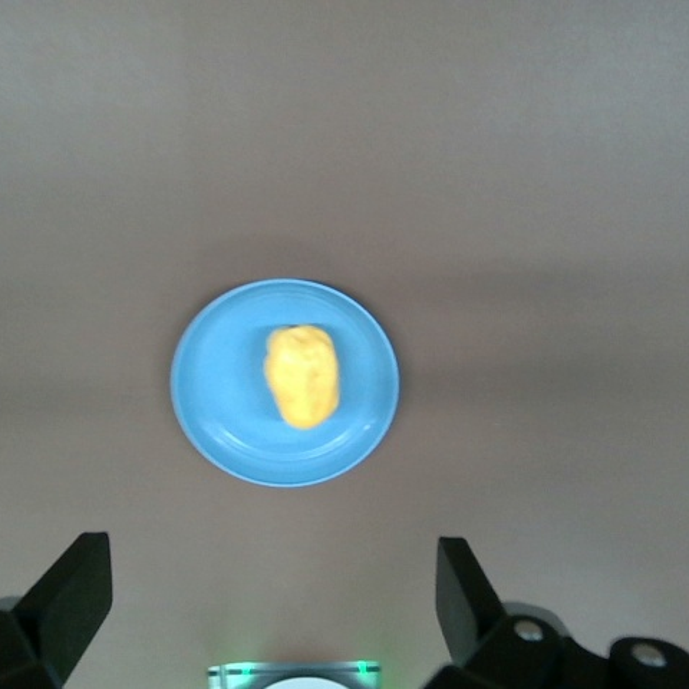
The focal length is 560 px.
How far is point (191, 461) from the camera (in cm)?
53.2
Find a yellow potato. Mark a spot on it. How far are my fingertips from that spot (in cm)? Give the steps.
Where the fingertips would meet: at (278, 549), depth ≈ 16.4 cm
Yellow potato: at (300, 365), depth ≈ 44.6 cm
Ahead = object depth - fingertip depth = 44.6 - 16.4 = 28.2 cm
Right of the fingertips ≈ -0.1 cm
Down from the fingertips ≈ -4.5 cm
Straight-line distance = √(ahead² + right² + down²) = √(28.2² + (-0.1)² + (-4.5)²) = 28.6 cm
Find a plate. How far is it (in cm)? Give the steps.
Position in the image: (227, 412)
Opposite edges: (171, 382), (398, 382)
Span in pixels = 398 - 171 = 227 px
True span ≈ 19.9 cm
Distance = focal length · true span / span in pixels = 560 · 19.9 / 227 = 49.1 cm
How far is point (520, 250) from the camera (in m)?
0.47
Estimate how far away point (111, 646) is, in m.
0.60
